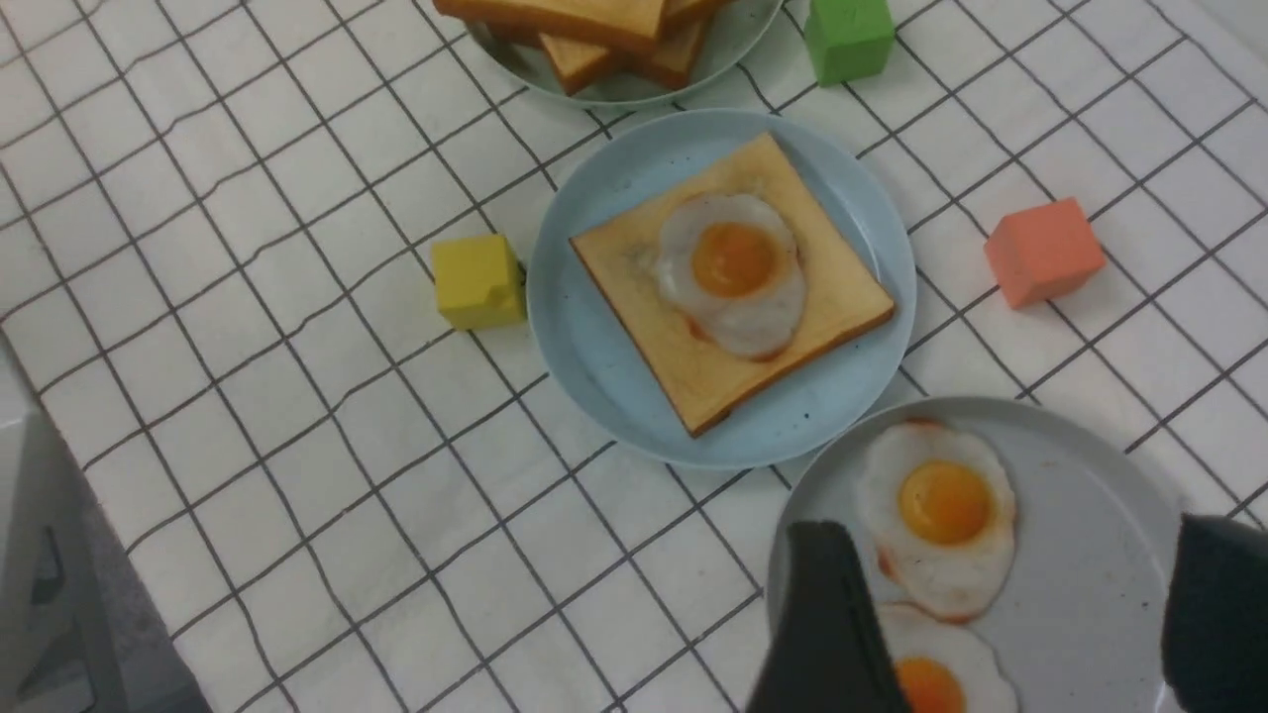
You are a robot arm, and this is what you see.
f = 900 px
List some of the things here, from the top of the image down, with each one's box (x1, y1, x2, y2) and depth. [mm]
bread slice: [539, 19, 711, 95], 456 mm
bread slice: [486, 23, 543, 50], 487 mm
light blue plate: [527, 110, 916, 468], 451 mm
bread slice: [572, 134, 895, 438], 424 mm
fried egg: [655, 194, 806, 359], 431 mm
orange cube: [985, 198, 1106, 309], 414 mm
yellow cube: [432, 234, 526, 330], 429 mm
gray plate: [768, 397, 1181, 713], 396 mm
fried egg: [856, 421, 1016, 623], 405 mm
fried egg: [877, 603, 1018, 713], 387 mm

